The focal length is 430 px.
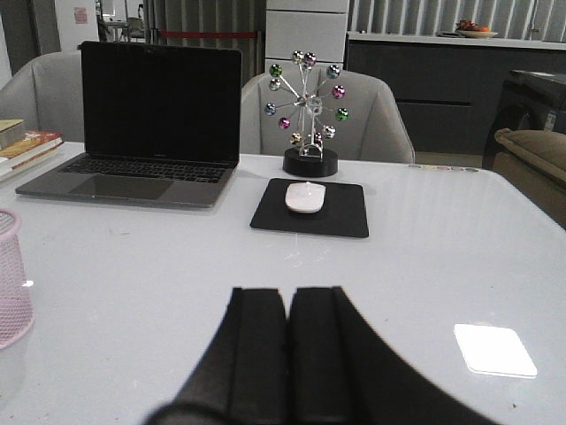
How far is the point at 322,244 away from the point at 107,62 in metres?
0.55

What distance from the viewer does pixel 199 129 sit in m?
0.84

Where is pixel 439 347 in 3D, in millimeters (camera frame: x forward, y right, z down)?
(398, 145, 132)

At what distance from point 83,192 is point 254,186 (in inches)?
10.68

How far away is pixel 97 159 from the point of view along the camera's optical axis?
32.51 inches

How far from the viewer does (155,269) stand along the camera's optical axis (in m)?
0.50

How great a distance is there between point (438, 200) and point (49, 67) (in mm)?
1077

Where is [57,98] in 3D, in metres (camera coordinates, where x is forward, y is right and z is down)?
(1.218, -0.616, -0.287)

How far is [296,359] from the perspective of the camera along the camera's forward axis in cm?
8.9

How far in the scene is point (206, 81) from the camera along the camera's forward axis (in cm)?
81.3

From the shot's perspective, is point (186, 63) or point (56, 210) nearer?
point (56, 210)

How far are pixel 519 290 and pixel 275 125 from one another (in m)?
0.71

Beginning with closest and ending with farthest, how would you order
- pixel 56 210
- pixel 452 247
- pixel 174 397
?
pixel 174 397 → pixel 452 247 → pixel 56 210

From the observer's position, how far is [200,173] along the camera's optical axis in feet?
2.57

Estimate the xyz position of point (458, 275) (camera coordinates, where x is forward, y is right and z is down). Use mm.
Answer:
(516, 210, 86)

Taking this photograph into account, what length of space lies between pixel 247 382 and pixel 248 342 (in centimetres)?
1.3

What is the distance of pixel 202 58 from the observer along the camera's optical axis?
80.5 centimetres

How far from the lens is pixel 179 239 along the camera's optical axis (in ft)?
1.86

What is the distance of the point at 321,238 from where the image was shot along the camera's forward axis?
0.59 metres

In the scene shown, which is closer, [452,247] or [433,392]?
[433,392]

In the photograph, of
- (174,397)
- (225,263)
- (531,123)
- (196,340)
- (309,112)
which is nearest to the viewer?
(174,397)

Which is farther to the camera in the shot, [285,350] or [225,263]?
[225,263]

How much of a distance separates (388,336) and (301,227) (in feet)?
0.75
